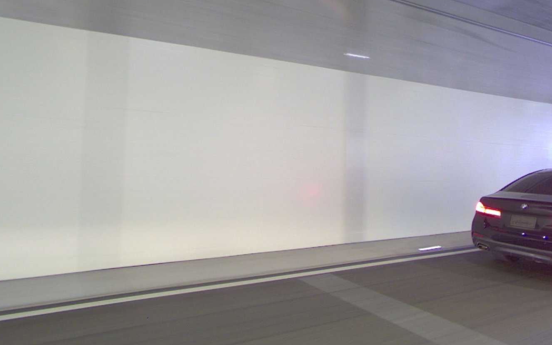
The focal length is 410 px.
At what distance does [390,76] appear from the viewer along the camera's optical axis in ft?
26.7

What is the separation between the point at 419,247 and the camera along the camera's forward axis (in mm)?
7231

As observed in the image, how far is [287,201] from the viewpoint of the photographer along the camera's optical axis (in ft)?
22.4

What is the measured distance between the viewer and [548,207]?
485 centimetres

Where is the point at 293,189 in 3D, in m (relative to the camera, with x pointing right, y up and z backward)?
(0.29, -0.28, -6.95)

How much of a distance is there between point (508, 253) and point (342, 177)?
303 cm

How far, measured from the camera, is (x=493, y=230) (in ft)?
16.8

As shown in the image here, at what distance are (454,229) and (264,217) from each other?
2.74 m

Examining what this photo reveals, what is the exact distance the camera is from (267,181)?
6.63m

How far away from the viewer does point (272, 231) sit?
6.75 metres

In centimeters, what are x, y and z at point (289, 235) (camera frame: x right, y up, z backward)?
(22, -100, -690)

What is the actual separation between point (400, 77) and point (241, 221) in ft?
14.3

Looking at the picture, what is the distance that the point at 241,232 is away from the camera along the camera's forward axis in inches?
251

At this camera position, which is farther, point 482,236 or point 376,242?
point 376,242

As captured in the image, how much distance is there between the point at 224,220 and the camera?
20.5 ft

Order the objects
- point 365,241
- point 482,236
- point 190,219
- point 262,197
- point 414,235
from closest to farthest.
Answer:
point 482,236 → point 190,219 → point 262,197 → point 365,241 → point 414,235

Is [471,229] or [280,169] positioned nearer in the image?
[471,229]

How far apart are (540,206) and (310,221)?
334 cm

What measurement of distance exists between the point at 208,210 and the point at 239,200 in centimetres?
54

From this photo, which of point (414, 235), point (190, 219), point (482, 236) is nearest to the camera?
point (482, 236)

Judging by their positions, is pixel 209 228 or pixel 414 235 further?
pixel 414 235

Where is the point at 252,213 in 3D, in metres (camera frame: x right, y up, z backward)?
(-0.37, -0.62, -6.50)

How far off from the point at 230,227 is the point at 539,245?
393 centimetres
